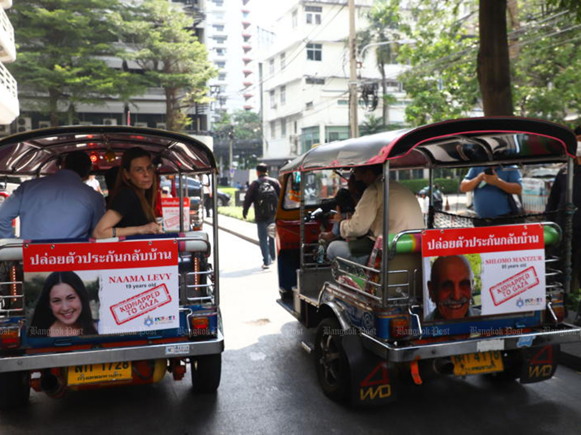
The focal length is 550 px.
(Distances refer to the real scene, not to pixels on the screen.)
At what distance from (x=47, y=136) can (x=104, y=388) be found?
2.20 metres

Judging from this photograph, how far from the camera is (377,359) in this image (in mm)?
3971

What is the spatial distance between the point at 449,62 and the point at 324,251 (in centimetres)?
1714

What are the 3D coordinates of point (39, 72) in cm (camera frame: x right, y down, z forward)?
(-1238, -716, 2667)

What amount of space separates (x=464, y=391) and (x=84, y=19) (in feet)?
95.5

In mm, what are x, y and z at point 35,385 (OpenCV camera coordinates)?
(-1828, 1205, 3863)

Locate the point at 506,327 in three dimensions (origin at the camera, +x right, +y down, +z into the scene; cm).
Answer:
(163, 83, 415)

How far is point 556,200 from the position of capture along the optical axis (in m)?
5.88

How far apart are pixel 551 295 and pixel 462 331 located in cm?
84

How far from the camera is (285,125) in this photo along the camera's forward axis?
50.6 meters

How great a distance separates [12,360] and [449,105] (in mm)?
22039

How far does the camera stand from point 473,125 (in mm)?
3831

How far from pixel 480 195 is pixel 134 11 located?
3039 centimetres

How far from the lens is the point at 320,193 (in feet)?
25.6

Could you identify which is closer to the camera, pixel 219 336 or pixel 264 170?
pixel 219 336

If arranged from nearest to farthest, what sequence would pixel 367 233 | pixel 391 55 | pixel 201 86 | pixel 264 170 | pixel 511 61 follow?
1. pixel 367 233
2. pixel 264 170
3. pixel 511 61
4. pixel 201 86
5. pixel 391 55

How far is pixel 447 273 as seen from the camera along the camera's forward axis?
391cm

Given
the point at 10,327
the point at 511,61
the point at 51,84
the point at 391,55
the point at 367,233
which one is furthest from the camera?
the point at 391,55

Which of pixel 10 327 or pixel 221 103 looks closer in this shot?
pixel 10 327

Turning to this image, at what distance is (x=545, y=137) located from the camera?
13.8ft

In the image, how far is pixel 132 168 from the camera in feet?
14.4

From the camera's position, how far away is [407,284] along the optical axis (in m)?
3.94

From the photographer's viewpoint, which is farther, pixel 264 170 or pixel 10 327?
pixel 264 170
